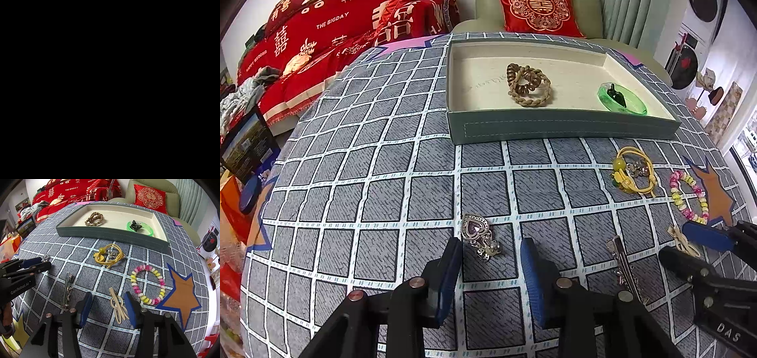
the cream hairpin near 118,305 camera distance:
0.117 metres
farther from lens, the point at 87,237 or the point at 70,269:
The point at 87,237
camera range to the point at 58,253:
0.169 metres
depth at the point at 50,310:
0.111 metres
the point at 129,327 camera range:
0.102 metres
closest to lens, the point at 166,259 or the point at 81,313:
The point at 81,313
